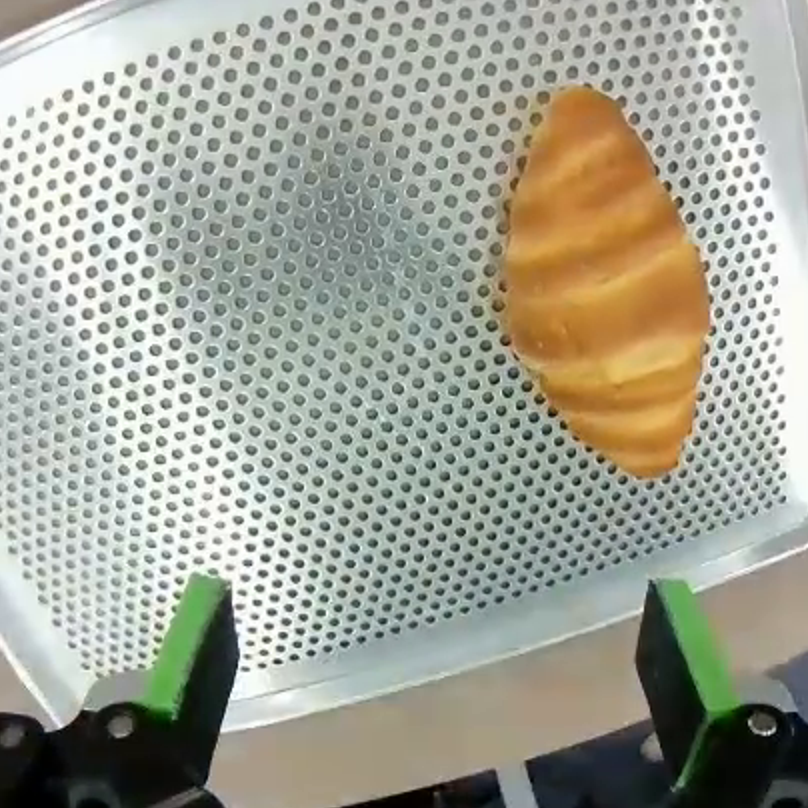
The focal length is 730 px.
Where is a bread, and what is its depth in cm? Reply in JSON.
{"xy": [607, 279], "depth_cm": 22.3}
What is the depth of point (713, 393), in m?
0.299
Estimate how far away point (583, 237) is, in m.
0.224
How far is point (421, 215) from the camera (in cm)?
25.1
